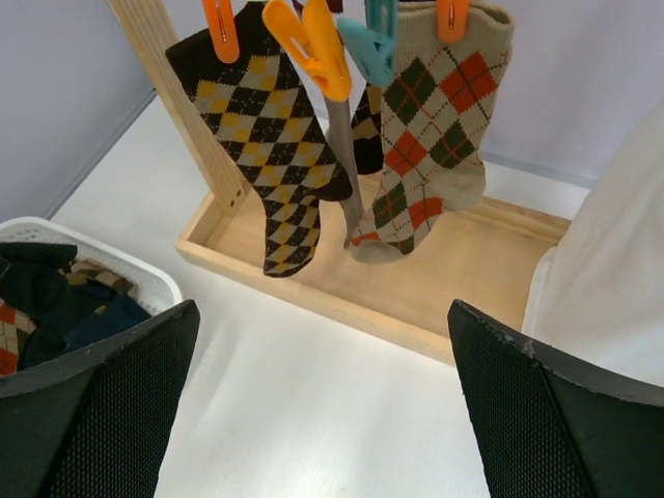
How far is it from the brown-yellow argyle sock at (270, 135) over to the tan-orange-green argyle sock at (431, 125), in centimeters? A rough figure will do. 12 cm.
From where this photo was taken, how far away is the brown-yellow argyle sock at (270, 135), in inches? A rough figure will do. 12 in.
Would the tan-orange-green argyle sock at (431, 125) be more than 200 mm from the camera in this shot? Yep.
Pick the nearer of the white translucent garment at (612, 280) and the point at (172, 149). The white translucent garment at (612, 280).
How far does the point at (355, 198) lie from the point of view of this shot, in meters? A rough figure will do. 0.41 m.
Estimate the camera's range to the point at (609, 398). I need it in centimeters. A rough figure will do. 7 cm.
